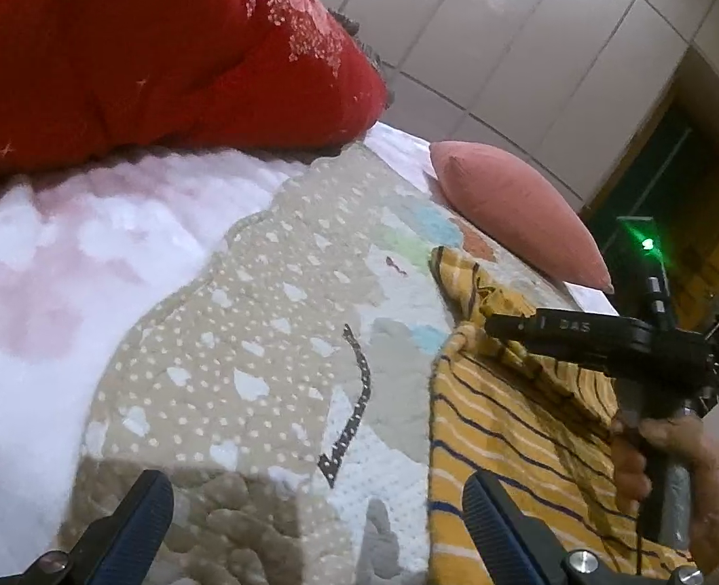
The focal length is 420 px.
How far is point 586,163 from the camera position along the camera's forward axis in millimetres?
2046

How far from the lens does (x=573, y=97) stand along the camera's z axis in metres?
1.893

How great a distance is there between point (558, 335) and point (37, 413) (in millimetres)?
288

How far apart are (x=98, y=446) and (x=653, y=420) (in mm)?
297

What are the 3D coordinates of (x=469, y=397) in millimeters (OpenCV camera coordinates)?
(75, 68, 269)

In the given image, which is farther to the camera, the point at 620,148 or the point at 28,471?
the point at 620,148

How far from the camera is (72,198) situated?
23.2cm

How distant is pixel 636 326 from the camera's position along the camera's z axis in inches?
8.75

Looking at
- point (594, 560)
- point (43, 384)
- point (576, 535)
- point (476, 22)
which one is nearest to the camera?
point (594, 560)

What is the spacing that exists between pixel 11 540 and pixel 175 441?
3.16 inches

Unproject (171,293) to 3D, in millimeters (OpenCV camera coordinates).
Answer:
(-101, -2, 210)

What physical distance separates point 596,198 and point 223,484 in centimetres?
316.4

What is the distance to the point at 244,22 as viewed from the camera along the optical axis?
0.959 ft

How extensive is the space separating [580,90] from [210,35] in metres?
2.274

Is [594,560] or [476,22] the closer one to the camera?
[594,560]

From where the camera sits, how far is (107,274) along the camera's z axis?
0.190 meters

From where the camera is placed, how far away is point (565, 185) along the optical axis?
213.2cm

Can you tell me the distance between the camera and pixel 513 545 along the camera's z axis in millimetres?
74

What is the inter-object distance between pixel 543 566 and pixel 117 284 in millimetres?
213

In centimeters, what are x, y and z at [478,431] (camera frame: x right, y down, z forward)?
(7.5, 8.3, 24.0)

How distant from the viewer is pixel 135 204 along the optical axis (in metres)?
0.265

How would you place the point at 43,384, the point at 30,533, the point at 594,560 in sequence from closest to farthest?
the point at 594,560 < the point at 30,533 < the point at 43,384
